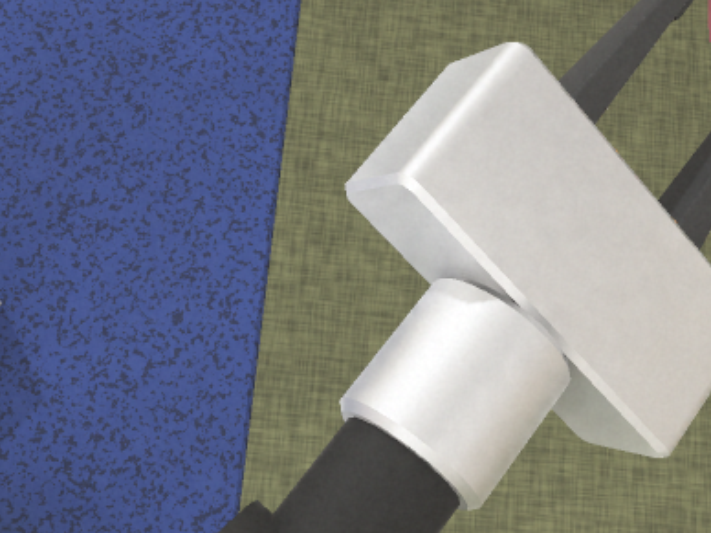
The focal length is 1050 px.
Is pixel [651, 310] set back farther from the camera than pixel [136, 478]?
No.
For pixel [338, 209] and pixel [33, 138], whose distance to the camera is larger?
Pixel [338, 209].
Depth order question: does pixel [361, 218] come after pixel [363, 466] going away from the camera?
Yes.
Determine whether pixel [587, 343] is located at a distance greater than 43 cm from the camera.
No.
